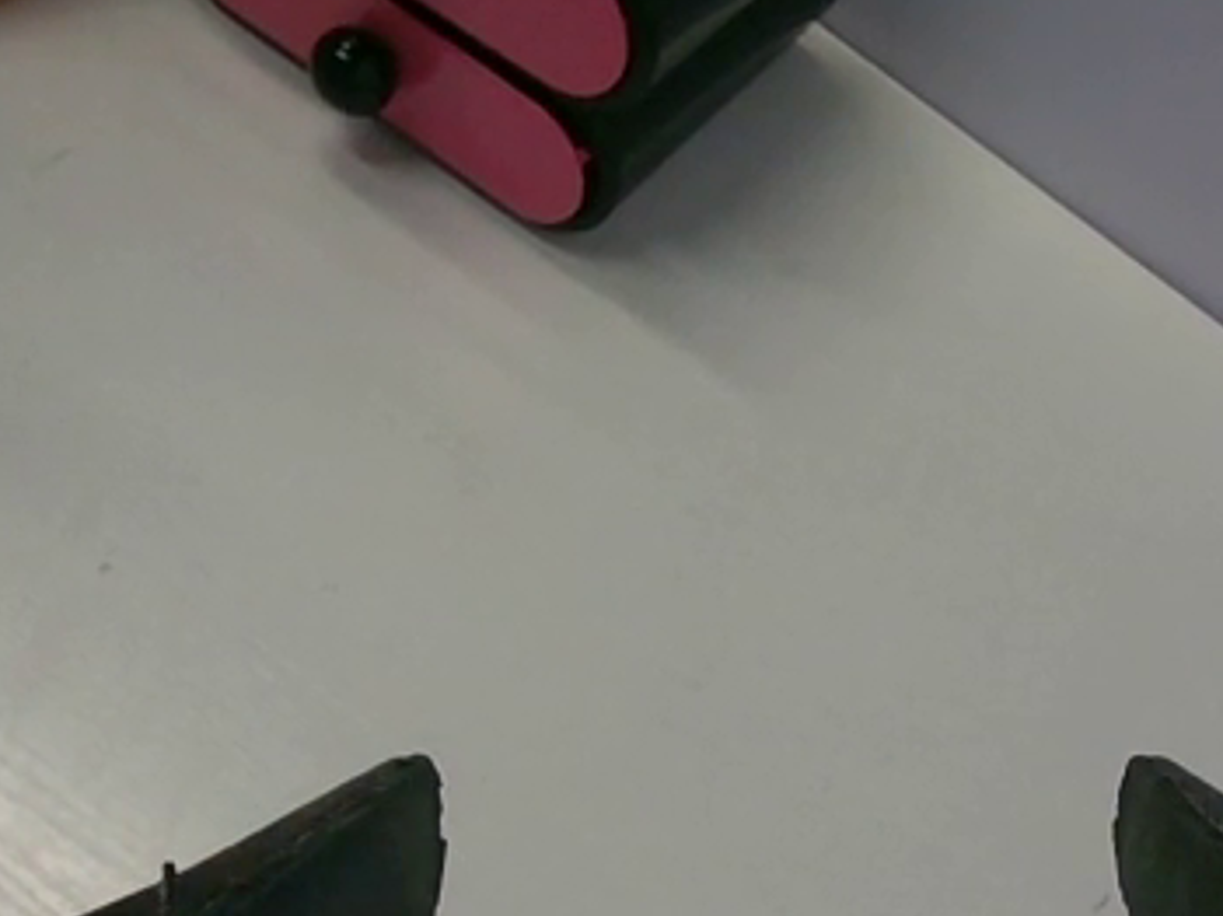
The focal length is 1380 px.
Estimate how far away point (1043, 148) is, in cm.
62.3
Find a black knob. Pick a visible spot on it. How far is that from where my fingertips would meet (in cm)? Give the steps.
Where the fingertips would meet: at (771, 786), depth ~ 14.9 cm
Black knob: at (354, 64), depth ~ 47.2 cm
Forward = object depth - fingertip depth = 47.2 - 14.9 = 32.3 cm
Right of the fingertips ~ -15.6 cm
Down from the fingertips ~ -20.9 cm
Distance = sqrt(forward**2 + right**2 + down**2) = sqrt(32.3**2 + (-15.6)**2 + (-20.9)**2) = 41.5 cm
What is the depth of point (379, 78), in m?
0.478
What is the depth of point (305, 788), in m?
0.392
